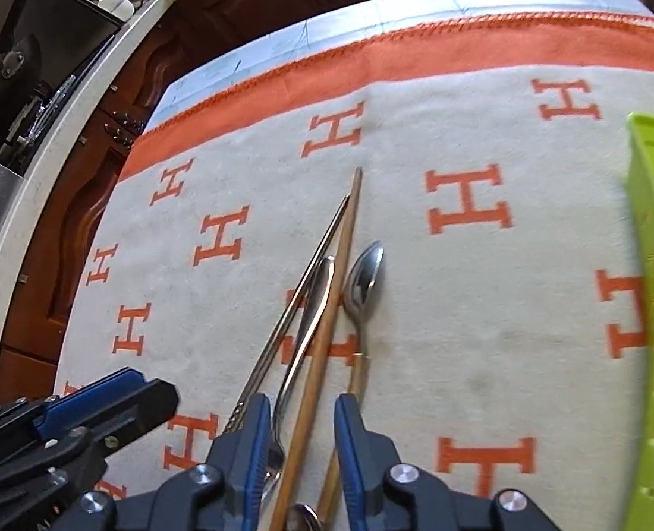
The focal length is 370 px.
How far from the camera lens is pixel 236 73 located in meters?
0.39

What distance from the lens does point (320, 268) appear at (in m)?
0.21

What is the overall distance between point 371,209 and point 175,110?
0.35 metres

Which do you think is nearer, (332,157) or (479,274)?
(479,274)

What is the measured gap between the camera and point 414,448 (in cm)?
14.9

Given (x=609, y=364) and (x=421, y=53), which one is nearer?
(x=609, y=364)

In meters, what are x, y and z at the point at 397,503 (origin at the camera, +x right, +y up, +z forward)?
(0.017, -0.053, 0.069)

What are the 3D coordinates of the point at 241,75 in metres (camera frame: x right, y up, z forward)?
(-0.096, 0.229, 0.382)

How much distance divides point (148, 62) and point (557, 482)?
840 millimetres

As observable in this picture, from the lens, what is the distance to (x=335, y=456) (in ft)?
0.52

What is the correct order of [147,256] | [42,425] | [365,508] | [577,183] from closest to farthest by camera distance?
[365,508] → [42,425] → [577,183] → [147,256]

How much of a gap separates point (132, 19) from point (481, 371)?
0.91m

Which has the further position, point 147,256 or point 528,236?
point 147,256

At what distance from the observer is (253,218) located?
0.841 feet

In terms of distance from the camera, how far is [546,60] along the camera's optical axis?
21.2 cm

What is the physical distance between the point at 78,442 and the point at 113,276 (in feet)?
0.86

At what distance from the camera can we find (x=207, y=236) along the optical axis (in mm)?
272

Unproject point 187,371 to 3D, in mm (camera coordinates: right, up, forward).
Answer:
(-93, -70, 223)

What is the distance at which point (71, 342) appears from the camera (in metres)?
0.31

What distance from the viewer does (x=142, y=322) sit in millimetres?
264

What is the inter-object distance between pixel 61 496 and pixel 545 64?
35.7 cm

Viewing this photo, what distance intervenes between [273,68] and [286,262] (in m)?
0.26

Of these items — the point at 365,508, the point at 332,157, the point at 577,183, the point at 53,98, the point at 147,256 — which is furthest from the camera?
the point at 53,98
